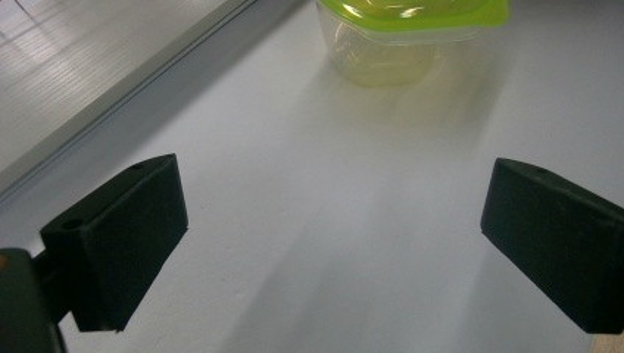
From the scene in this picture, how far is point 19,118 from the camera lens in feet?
0.625

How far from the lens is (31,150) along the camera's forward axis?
0.576 feet

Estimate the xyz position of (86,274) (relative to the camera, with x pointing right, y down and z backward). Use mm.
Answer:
(-45, 19, -63)

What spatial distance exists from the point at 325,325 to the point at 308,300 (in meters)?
0.012

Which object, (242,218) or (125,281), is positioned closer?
(125,281)

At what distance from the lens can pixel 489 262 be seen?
0.137 meters

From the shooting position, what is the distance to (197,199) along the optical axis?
0.166m

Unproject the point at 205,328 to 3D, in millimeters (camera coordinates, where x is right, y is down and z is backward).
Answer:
(-44, 63, -132)

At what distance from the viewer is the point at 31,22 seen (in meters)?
0.250

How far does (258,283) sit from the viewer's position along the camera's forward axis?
14.0cm

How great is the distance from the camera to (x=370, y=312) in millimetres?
130

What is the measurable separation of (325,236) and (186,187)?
0.080 metres

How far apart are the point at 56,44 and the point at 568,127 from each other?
13.27 inches

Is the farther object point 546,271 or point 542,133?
point 542,133

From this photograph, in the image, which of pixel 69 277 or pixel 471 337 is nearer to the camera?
pixel 69 277

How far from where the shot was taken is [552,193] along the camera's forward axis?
6.0cm

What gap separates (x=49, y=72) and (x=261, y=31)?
5.76 inches

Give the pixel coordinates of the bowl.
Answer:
(408, 37)
